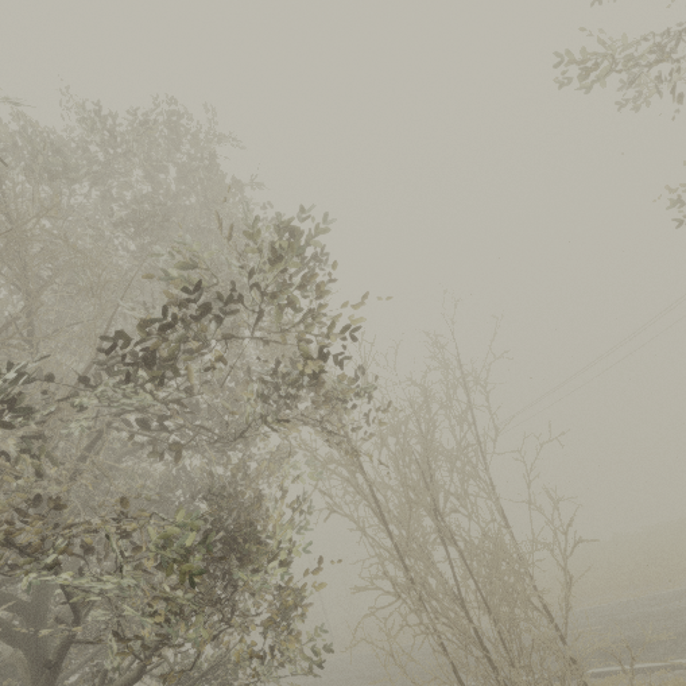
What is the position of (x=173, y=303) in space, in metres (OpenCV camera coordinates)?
(-1.90, -0.43, 4.86)

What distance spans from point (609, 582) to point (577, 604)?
2.10 m

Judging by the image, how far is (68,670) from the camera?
9.82m

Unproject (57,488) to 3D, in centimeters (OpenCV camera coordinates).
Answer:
(-361, 185, 537)

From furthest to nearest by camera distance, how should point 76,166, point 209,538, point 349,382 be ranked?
point 76,166 → point 349,382 → point 209,538

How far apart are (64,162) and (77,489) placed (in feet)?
22.6

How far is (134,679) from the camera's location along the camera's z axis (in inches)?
290

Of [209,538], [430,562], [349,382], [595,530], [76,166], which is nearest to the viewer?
[209,538]

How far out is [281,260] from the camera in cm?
503

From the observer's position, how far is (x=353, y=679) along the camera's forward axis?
22.7 metres

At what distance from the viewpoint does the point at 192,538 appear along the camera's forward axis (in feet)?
15.7

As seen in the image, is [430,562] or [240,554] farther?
[430,562]

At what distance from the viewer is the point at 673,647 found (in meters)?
12.1

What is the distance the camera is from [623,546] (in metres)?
29.4

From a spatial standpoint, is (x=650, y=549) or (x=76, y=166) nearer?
(x=76, y=166)

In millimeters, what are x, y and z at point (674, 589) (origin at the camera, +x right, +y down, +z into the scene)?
(13686, 10204, 17159)

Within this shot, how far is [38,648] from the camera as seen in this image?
24.6ft

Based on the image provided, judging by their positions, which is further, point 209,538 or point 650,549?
point 650,549

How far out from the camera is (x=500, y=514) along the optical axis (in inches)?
401

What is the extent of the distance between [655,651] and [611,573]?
41.6ft
